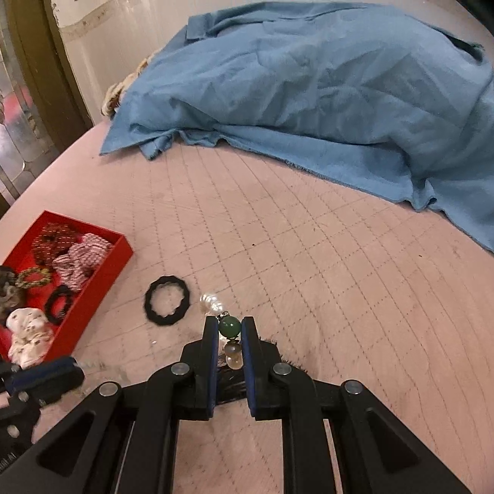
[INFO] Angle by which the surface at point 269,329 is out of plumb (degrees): 90
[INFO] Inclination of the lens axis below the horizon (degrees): 52
